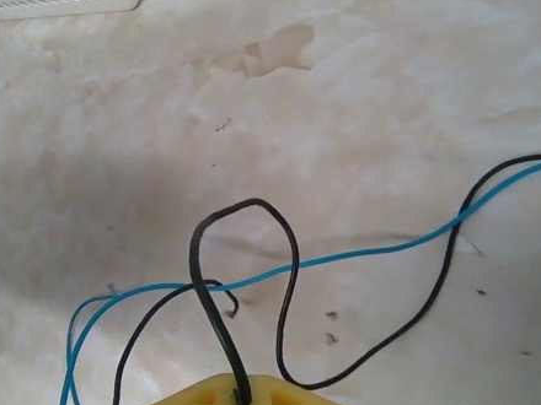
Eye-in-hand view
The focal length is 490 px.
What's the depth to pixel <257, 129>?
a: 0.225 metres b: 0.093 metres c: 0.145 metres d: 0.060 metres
a
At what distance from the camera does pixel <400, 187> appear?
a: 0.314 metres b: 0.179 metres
b
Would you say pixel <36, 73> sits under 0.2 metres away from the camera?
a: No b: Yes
a
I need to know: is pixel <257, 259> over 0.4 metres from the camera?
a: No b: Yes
a
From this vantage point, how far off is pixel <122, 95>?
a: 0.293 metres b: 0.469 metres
a
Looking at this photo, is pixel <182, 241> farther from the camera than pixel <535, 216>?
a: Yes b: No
a
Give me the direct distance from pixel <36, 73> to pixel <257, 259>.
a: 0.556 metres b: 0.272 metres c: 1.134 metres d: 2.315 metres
b
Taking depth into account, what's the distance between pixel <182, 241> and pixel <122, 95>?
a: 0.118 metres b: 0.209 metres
a
